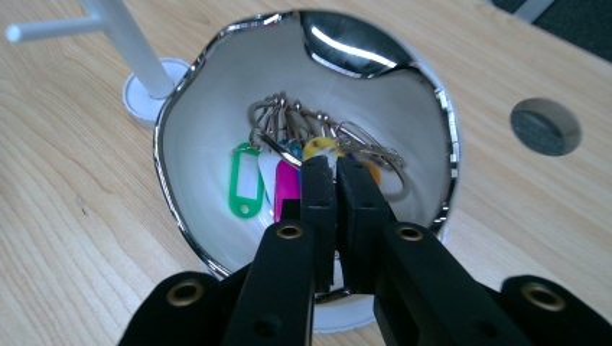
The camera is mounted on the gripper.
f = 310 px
In this picture, how far from the camera is the bowl located at (x=210, y=108), in centimeters? Leave out the unit. 16.6
So how far is the bowl located at (x=210, y=108) from the coloured key tags located at (x=279, y=179), in centimeters? Leave out the unit. 5.6
Next: pixel (x=370, y=144) or pixel (x=378, y=22), which is closer to the camera? pixel (x=370, y=144)
How long would a straight line from pixel (x=378, y=22) to pixel (x=394, y=42) be, in centimeters? Leave out the unit. 18.2
i need the depth for the coloured key tags located at (x=279, y=179)
Answer in centimeters. Leave out the unit. 18.9
